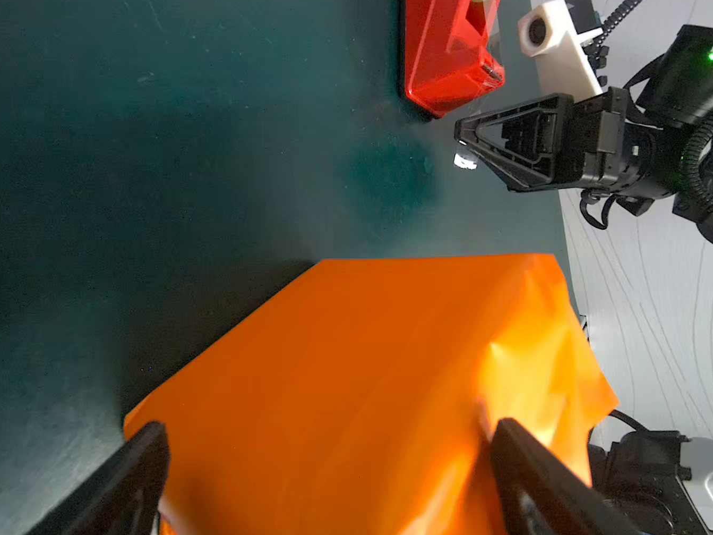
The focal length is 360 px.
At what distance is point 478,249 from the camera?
1.280 feet

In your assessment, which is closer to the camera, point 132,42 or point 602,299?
point 132,42

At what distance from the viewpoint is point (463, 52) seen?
0.870 ft

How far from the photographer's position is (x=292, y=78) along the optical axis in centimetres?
20.8

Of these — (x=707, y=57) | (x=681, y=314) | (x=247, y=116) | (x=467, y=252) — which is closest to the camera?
(x=247, y=116)

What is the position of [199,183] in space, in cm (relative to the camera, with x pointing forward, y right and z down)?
(16.6, -7.7, -3.9)

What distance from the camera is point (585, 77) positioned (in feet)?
0.921

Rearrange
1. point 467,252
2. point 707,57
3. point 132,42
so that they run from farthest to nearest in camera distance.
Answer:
point 467,252, point 707,57, point 132,42

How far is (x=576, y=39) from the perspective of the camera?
0.898 feet

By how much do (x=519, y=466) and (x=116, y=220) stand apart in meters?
0.159

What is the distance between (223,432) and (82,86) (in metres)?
0.135

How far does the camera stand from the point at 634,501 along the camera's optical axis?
1.396 feet

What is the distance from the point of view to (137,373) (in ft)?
0.484

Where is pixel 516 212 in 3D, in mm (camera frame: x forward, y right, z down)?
(477, 205, -68)

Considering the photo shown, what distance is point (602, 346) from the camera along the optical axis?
0.705m

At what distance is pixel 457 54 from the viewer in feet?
0.875

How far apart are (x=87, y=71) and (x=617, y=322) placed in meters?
0.795

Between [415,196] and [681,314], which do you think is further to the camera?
[681,314]

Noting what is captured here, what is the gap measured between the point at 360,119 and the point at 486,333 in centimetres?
18.8

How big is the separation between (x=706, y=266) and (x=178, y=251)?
0.717 m

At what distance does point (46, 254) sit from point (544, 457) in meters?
0.167

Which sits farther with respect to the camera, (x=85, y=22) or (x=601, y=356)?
(x=601, y=356)

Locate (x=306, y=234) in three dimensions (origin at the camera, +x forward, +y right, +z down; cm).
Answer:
(21.6, -3.1, -2.0)
